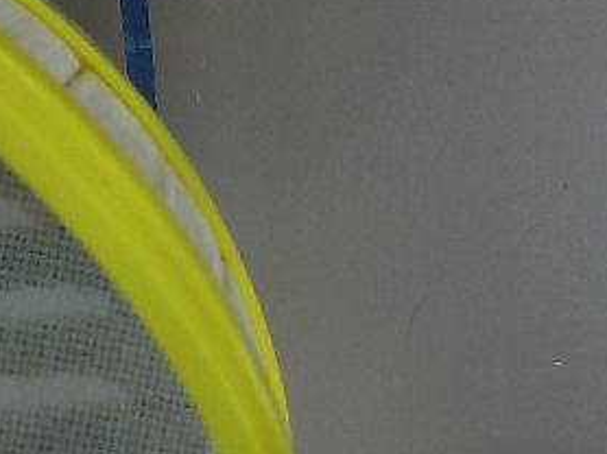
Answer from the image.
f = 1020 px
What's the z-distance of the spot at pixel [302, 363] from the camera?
Roughly 41.4 cm.
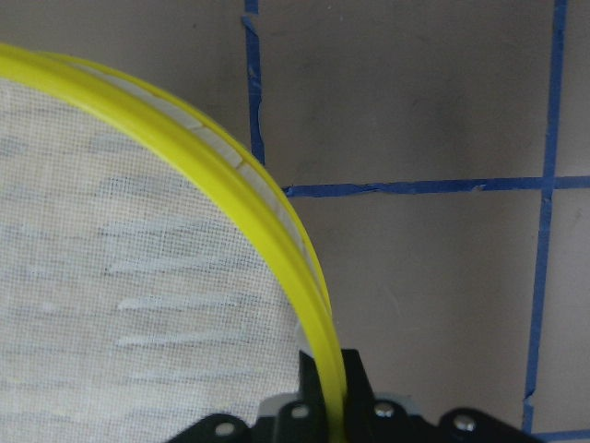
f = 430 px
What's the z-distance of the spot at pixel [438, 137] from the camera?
Roughly 34.4 cm.
